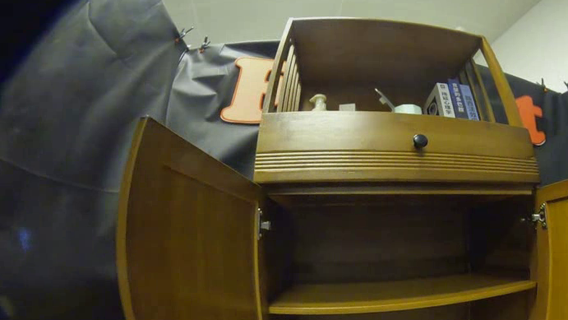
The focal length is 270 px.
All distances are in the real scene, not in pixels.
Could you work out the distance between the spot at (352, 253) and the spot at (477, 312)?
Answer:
Going straight from the spot at (352, 253) to the spot at (477, 312) covers 43.4 cm.
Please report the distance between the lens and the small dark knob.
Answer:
The small dark knob is at a depth of 38.5 cm.
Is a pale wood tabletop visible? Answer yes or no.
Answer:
no
